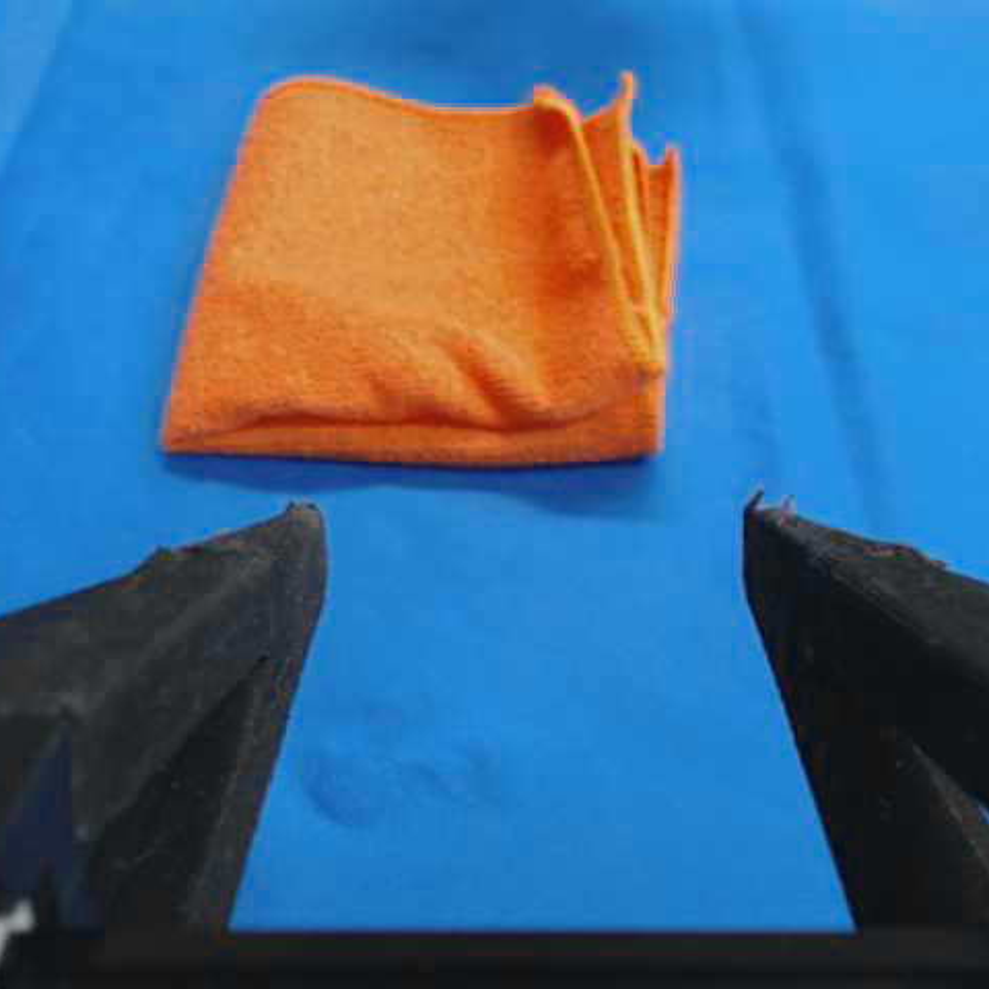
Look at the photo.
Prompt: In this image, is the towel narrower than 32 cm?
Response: yes

